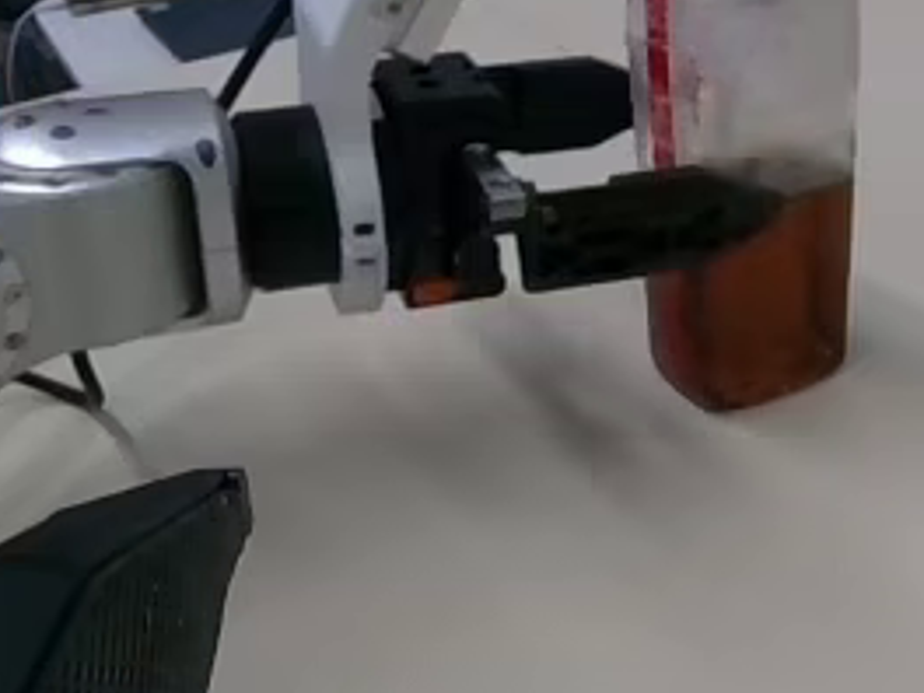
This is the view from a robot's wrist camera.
width across the drink at pixel (750, 327): 6.2 cm
3D distance between the drink at pixel (750, 327) and the bottle at pixel (743, 5): 9.1 cm
the bottle depth from viewpoint: 32.6 cm
